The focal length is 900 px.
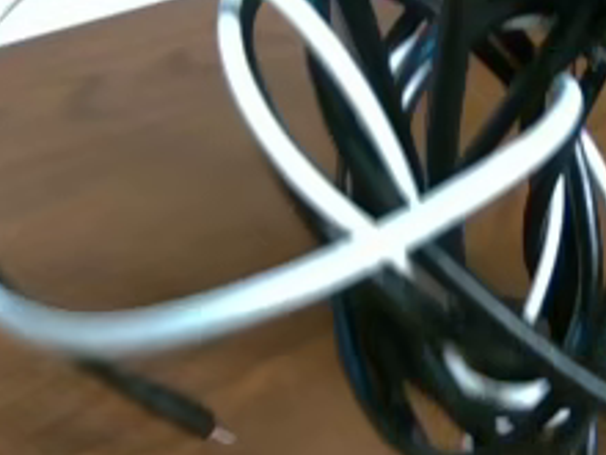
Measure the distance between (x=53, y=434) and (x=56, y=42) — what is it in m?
0.34

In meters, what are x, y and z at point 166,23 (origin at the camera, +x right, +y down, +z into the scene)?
(-0.105, -0.160, 0.729)

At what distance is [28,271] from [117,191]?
3.35 inches

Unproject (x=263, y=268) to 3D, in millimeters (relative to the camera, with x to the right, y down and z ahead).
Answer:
(-23, 25, 542)

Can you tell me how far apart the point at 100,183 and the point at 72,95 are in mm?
96

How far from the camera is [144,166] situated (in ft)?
1.95

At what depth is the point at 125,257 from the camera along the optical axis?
20.93 inches

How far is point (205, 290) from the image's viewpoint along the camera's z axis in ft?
1.71

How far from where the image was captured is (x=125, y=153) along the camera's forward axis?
0.60 m

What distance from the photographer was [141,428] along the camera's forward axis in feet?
1.46

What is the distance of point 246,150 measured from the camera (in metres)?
0.62

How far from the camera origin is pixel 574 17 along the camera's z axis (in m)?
0.14

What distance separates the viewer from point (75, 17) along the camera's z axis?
0.70m

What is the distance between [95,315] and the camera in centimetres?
49.4

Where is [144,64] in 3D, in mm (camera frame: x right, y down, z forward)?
(-115, -119, 681)
